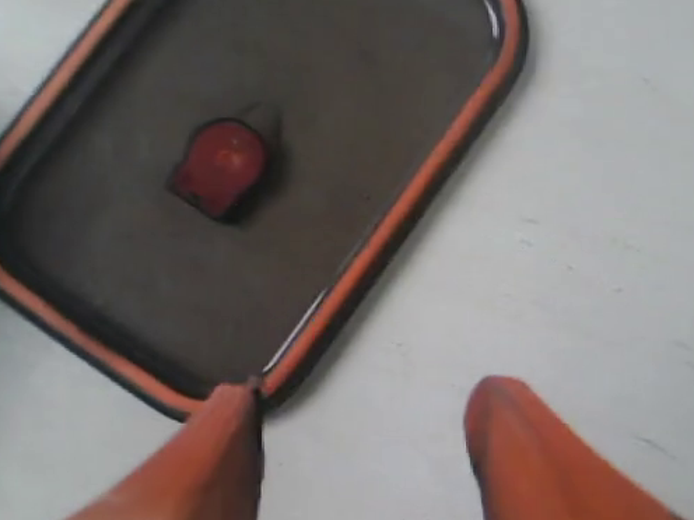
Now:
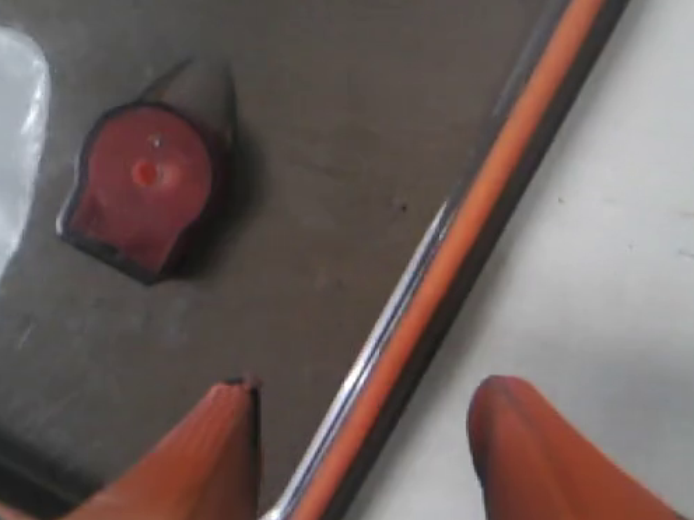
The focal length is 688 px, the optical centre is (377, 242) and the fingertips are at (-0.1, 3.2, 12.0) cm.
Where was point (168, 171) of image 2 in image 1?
[238, 159]
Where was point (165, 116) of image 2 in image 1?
[243, 129]
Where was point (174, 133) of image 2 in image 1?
[246, 139]
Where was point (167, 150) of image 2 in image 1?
[240, 147]
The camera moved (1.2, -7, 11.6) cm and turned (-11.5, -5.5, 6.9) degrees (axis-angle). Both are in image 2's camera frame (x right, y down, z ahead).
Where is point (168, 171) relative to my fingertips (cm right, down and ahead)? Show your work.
Same point in image 1: (238, 159)
Lens distortion: small
Corrected for the turn = (238, 159) rotated by (11.5, 5.5, -6.9) degrees = (284, 30)
Disparity in y = 30 − 171 = -141 px
Pixels from centre = 30 − 242 = -212 px
Depth = (focal length × move down − pixels from centre × move ahead) / disparity = (688 × (-7) − (-212) × 11.6) / (-141) = (-4816 − (-2459.2)) / (-141) = -2356.8 / (-141) = 16.7 cm
Right of the camera = (x − centre x) × depth / focal length = (168 − 377) × 16.7 / 688 = -5.1 cm
Down from the camera = (y − centre y) × depth / focal length = (171 − 242) × 16.7 / 688 = -1.7 cm
From the fingertips = (right, down, depth) − fingertips = (-5.1, -1.7, 16.7) − (-0.1, 3.2, 12.0) = (-5.0, -4.9, 4.7) cm
Is that point where the fingertips would close? no
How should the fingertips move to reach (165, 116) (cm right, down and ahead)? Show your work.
Same point in image 1: (243, 129)
Lens distortion: small
Corrected for the turn = (243, 129) rotated by (11.5, 5.5, -6.9) degrees = (284, -2)
Disparity in x = 284 − 165 = 119 px
Pixels from centre = 284 − 377 = -93 px
Depth = (focal length × move right − pixels from centre × move ahead) / disparity = (688 × 1.2 − (-93) × 11.6) / 119 = (825.6 − (-1078.8)) / 119 = 1904.4 / 119 = 16.0 cm
Right of the camera = (x − centre x) × depth / focal length = (165 − 377) × 16.0 / 688 = -4.9 cm
Down from the camera = (y − centre y) × depth / focal length = (116 − 242) × 16.0 / 688 = -2.9 cm
From the fingertips = (right, down, depth) − fingertips = (-4.9, -2.9, 16.0) − (-0.1, 3.2, 12.0) = (-4.8, -6.1, 4.0) cm
Is that point where the fingertips would close? no
